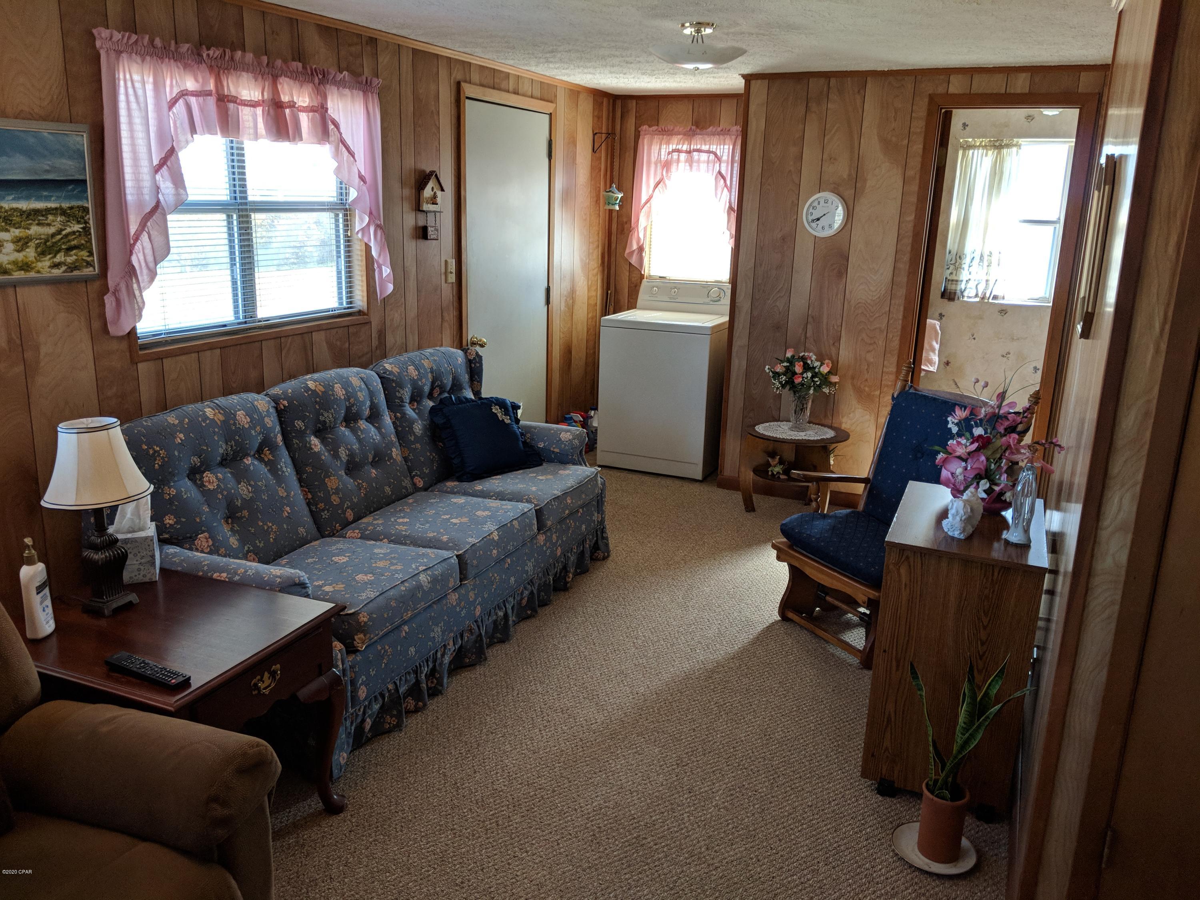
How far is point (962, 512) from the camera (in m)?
2.491
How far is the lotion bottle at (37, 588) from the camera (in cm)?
220.5
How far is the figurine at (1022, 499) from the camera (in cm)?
246.9
